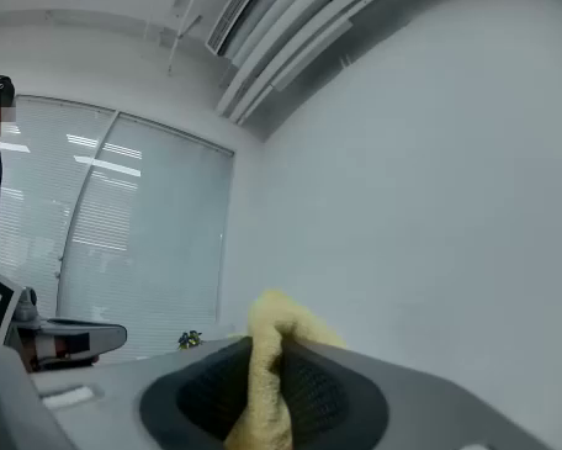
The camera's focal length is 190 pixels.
Prompt: The spot at pixel (327,167) — depth?
Response: 109.4 cm

Prompt: By how much does the camera's distance to the spot at pixel (275,131) exceed its distance to the spot at pixel (197,120)?
Response: 24.7 cm

Prompt: Using depth, how far is the spot at pixel (344,206) from the cloth at pixel (265,387)?
Response: 93.7 cm

Prompt: Is it the spot at pixel (392,236) or the cloth at pixel (265,387) that's farther from the camera?
Response: the spot at pixel (392,236)

Prompt: Can you tell how far the spot at pixel (309,349) is from the camera?
Response: 8.3 cm

